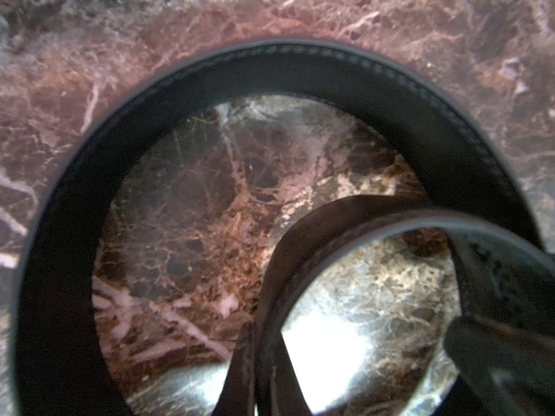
The distance between the lens and the surface at (11, 142) is 78 millimeters.
In camera coordinates, the surface at (314, 338) has a depth of 101 millimeters.
The distance between the lens and the surface at (196, 216) is 91 millimeters.
The range from the camera to the surface at (410, 39) is 104 millimeters.
Seen from the camera, the surface at (266, 253) lies at a depth of 96 millimeters.
The depth of the surface at (305, 324) is 100 millimeters.
The camera's distance to the surface at (91, 350) comes out to 84 millimeters.
